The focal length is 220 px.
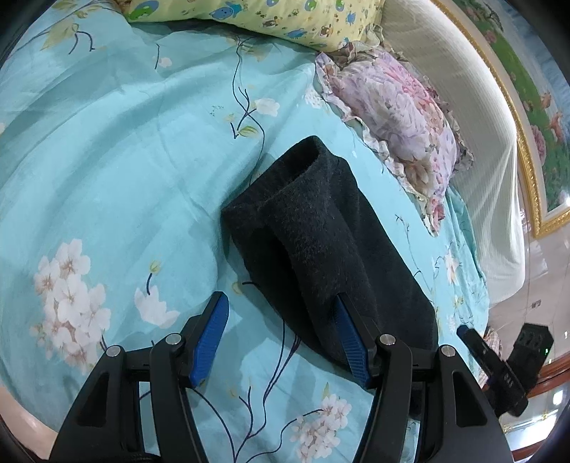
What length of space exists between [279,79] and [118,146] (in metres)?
0.210

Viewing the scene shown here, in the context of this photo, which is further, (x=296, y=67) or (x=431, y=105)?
(x=431, y=105)

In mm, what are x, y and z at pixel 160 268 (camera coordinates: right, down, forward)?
(-65, 15, 106)

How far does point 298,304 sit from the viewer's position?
135 millimetres

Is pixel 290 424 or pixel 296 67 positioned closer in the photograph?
pixel 290 424

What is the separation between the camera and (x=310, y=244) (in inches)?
4.49

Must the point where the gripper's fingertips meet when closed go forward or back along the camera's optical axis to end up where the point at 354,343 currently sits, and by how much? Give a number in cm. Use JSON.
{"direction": "back", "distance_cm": 4.9}

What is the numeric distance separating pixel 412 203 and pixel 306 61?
13.03 inches

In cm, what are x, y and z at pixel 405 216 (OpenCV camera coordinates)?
(22.5, -4.2, 34.6)

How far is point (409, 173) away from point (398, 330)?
339 mm

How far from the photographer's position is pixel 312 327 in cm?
13.8

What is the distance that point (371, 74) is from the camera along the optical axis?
300mm

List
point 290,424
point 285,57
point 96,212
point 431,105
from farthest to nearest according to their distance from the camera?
point 431,105
point 285,57
point 290,424
point 96,212

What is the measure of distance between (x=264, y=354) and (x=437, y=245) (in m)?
0.507

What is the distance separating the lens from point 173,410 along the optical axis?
42mm

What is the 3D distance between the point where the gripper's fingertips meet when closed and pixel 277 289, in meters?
0.005

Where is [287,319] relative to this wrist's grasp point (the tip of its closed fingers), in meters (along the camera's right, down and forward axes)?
(0.005, 0.019, 0.011)

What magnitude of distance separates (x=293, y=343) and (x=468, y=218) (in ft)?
2.436

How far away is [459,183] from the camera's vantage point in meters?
0.482

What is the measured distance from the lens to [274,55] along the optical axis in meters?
0.228

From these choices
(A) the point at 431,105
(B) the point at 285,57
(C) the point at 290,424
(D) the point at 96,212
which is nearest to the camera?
(D) the point at 96,212

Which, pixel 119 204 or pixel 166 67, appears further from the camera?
pixel 166 67

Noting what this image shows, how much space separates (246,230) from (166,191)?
55 millimetres

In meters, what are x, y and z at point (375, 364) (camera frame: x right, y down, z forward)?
(0.035, 0.046, 0.066)

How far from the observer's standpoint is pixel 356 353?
7.7 centimetres

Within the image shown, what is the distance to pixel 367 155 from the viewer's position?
32.1cm

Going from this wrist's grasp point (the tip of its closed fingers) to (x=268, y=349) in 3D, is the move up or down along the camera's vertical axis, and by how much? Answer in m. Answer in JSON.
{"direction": "down", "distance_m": 0.037}
